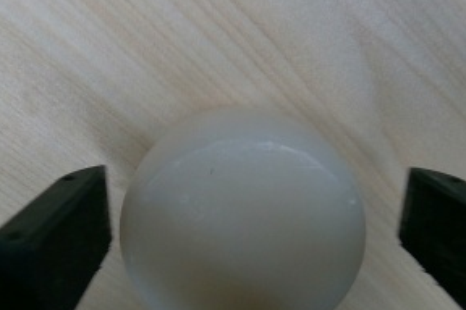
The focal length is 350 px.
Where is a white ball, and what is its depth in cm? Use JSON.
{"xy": [243, 231], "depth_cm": 8.0}
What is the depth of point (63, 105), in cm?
11.1
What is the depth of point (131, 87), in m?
0.110
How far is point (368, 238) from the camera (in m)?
0.132
